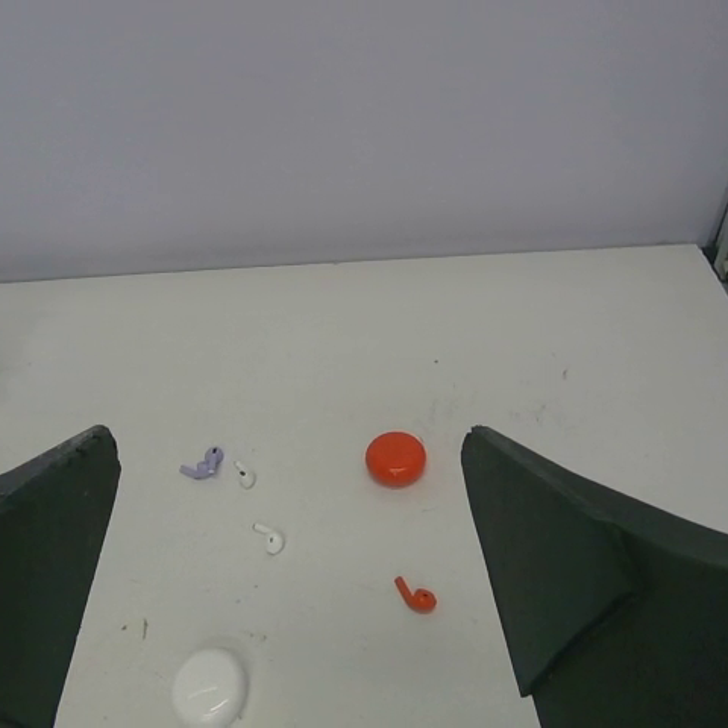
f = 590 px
<question>Robot self-check: advance 40cm in gripper direction; still short of the red disc near (396,454)? Yes or no?</question>
<answer>No.</answer>
<question>Does the red disc near (396,454) sit on the left-hand side of the gripper in this picture? Yes or no?</question>
<answer>No.</answer>
